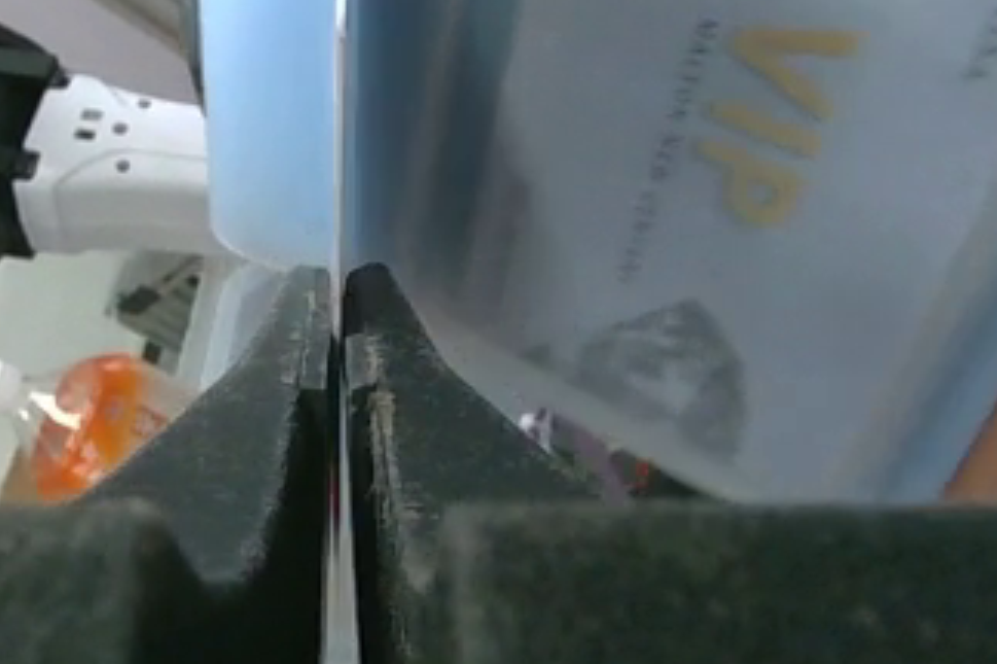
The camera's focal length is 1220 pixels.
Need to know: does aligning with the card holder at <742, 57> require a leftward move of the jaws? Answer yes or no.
No
